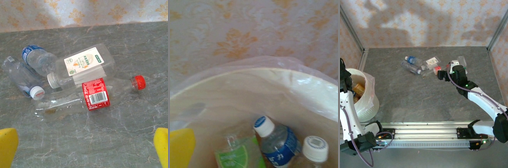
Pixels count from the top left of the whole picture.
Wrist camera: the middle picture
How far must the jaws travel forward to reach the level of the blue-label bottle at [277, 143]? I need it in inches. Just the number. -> 4
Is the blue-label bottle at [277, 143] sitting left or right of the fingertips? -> right
